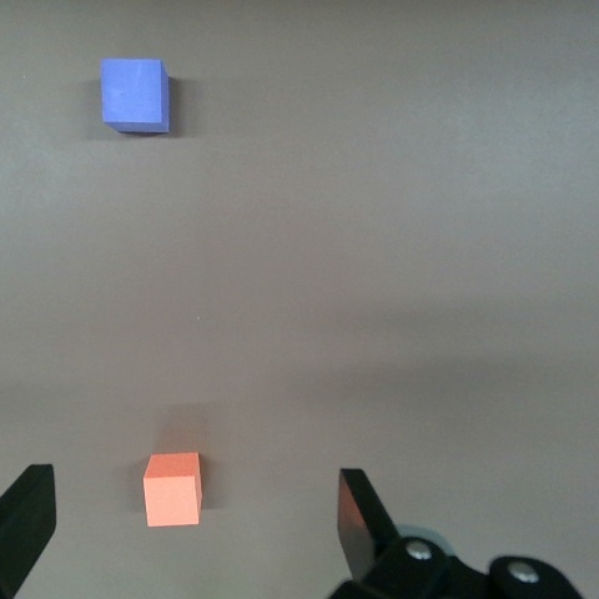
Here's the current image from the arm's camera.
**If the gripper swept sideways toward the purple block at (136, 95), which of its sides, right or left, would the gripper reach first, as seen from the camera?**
right

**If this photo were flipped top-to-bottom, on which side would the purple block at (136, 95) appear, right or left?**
left

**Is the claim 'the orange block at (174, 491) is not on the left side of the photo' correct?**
no

